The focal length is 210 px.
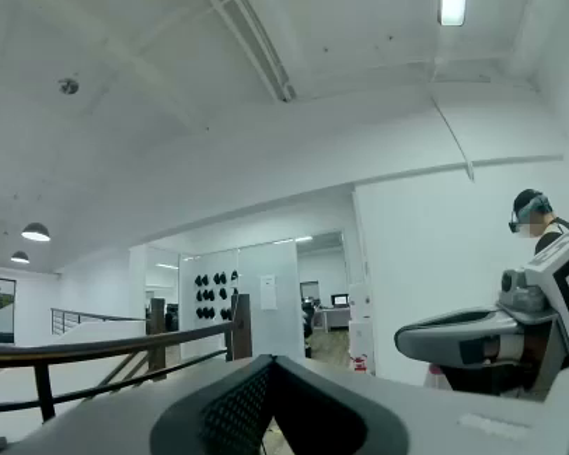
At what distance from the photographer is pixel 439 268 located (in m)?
1.420

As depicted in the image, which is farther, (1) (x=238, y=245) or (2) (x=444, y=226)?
(1) (x=238, y=245)

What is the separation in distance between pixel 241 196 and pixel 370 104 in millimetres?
1602

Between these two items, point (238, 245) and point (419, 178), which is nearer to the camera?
point (419, 178)

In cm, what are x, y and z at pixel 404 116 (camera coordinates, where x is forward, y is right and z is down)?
(178.6, 112.2, -106.1)

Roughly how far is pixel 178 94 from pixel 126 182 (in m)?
1.802

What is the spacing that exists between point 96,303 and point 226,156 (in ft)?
12.698

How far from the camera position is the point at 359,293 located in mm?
2539

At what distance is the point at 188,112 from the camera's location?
7.882 ft

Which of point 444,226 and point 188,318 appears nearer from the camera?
point 444,226

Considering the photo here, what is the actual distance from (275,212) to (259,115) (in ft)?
6.887

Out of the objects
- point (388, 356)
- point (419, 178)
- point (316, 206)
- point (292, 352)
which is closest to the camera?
point (388, 356)

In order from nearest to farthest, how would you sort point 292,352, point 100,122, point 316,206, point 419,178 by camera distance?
point 419,178, point 100,122, point 292,352, point 316,206

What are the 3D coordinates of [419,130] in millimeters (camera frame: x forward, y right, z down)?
(1699, 1213, -896)

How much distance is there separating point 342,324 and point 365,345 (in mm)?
3503

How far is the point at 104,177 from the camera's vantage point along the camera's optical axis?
313.2 centimetres

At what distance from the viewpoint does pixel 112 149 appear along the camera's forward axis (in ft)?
8.712

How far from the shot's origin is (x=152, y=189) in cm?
273.3

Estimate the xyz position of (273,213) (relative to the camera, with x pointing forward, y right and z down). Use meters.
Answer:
(4.212, -0.207, -0.283)

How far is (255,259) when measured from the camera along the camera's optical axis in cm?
412.6

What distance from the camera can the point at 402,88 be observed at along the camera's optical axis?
1870 mm

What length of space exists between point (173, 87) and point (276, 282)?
3.408 m

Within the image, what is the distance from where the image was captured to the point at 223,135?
250.1 centimetres
